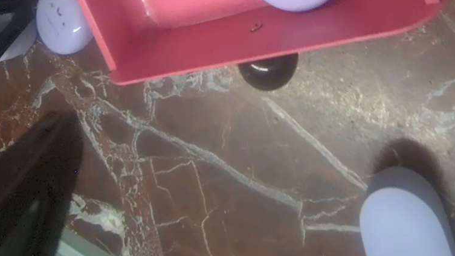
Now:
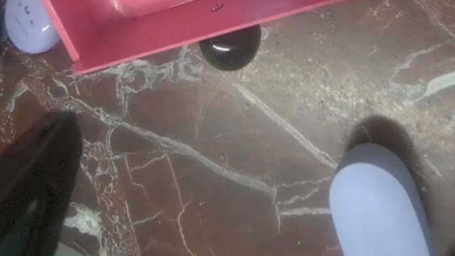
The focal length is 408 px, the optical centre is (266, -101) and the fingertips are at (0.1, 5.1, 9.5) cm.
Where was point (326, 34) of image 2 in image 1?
[359, 56]
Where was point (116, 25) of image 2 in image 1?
[151, 34]
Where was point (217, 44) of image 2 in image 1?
[254, 64]
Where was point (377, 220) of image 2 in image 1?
[407, 242]
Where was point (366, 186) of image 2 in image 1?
[396, 208]
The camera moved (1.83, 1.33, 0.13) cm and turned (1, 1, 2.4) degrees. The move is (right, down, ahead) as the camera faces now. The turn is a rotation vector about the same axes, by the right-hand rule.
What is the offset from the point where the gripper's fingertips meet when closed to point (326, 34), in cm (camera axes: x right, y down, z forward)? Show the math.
In image 1: (359, 56)
Lens distortion: small
With the camera's turn undone = (359, 56) rotated by (-1, -1, -2.4) degrees = (359, 60)
Disparity in x = 359 - 326 = 33 px
Pixels from centre = 359 - 266 = 93 px
Depth = (focal length * move right - pixels from centre * move ahead) / disparity = (408 * 1.83 - 93 * 0.13) / 33 = (746.64 - 12.09) / 33 = 734.55 / 33 = 22.3 cm
Right of the camera ~ 3.3 cm
Down from the camera ~ 6.9 cm
Offset = (right, down, depth) - fingertips = (3.3, 6.9, 22.3) - (0.1, 5.1, 9.5) = (3.2, 1.8, 12.8) cm
If I closed now, would that point be between the fingertips? no
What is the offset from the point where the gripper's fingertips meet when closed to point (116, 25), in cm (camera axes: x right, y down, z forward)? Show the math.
In image 1: (151, 34)
Lens distortion: small
With the camera's turn undone = (151, 34) rotated by (-1, -1, -2.4) degrees = (149, 48)
Disparity in x = 149 - 116 = 33 px
Pixels from centre = 149 - 266 = -117 px
Depth = (focal length * move right - pixels from centre * move ahead) / disparity = (408 * 1.83 - (-117) * 0.13) / 33 = (746.64 - (-15.21)) / 33 = 761.85 / 33 = 23.1 cm
Right of the camera ~ -8.5 cm
Down from the camera ~ 6.7 cm
Offset = (right, down, depth) - fingertips = (-8.5, 6.7, 23.1) - (0.1, 5.1, 9.5) = (-8.6, 1.6, 13.6) cm
If I closed now, would that point be between the fingertips? no
